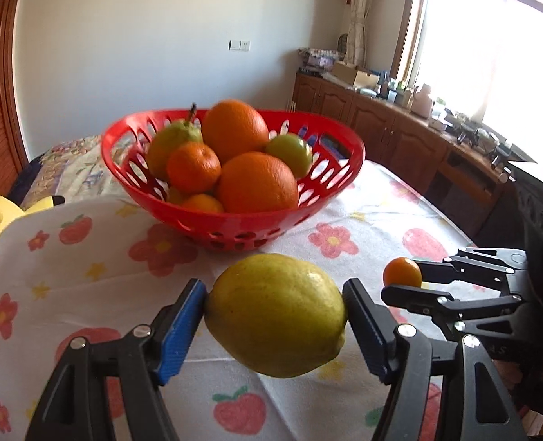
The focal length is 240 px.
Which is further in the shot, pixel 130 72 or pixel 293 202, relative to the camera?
pixel 130 72

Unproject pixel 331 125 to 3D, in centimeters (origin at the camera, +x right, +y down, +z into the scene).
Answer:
(6.9, -11.0, 25.7)

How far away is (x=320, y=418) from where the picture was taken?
0.12m

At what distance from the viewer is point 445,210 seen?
1.25 m

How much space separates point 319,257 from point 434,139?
1.24 metres

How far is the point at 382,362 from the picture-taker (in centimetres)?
6.3

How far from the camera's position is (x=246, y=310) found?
0.09 meters

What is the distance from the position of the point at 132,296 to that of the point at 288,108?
2.31 m

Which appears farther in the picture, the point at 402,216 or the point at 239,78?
the point at 239,78

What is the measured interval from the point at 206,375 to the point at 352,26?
2.28 metres

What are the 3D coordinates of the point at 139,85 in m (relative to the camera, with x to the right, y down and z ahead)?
(-1.023, -1.030, 1.430)

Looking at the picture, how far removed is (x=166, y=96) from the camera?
1.61 m

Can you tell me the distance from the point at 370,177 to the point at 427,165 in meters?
1.03

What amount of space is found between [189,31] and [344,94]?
50.40 inches

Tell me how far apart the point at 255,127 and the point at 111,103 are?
1875mm

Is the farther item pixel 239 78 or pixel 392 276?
pixel 239 78

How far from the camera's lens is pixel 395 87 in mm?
1428

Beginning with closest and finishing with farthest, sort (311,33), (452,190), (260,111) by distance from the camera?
(260,111) → (452,190) → (311,33)

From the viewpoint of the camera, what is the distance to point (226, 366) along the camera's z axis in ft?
0.47

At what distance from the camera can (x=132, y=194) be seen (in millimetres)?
135

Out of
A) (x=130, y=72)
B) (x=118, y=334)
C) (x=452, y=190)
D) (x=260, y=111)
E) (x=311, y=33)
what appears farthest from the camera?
(x=311, y=33)

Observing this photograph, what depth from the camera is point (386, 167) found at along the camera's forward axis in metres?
1.39

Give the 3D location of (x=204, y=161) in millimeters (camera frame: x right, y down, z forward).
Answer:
(-54, -48, 184)
